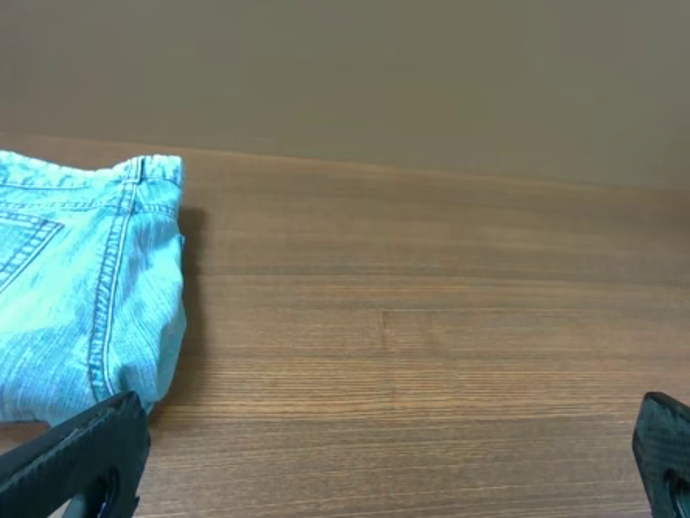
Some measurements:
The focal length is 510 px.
(1) Would the hand remain short of the shorts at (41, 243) following a 9 cm forward move along its axis? (Y/N)
Solution: Y
(2) Is the shorts sitting left or right of the fingertips?
Solution: Pretty sure it's left.
